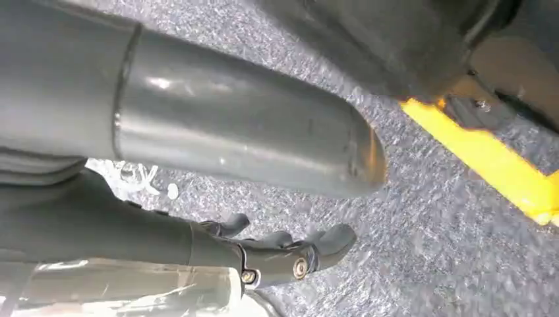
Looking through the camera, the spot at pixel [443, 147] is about 532 mm away.
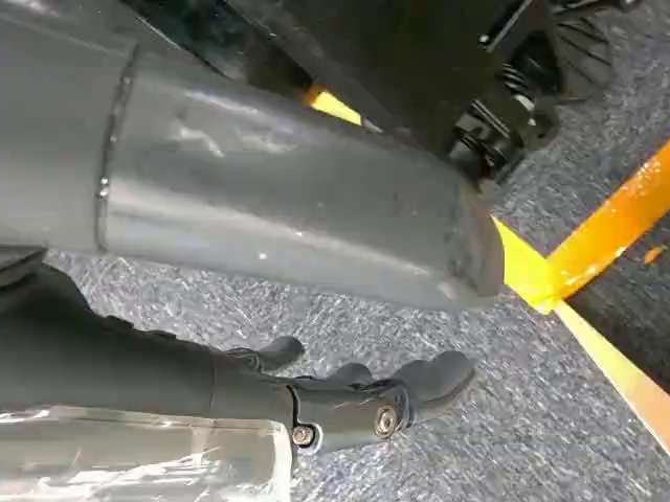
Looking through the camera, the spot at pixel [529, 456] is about 624 mm away.
